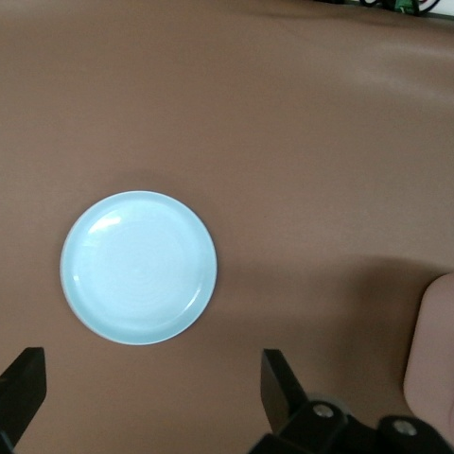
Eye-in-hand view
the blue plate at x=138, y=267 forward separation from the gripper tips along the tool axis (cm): 29.3
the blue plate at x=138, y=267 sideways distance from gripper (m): left 0.037
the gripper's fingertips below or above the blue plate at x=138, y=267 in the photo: below
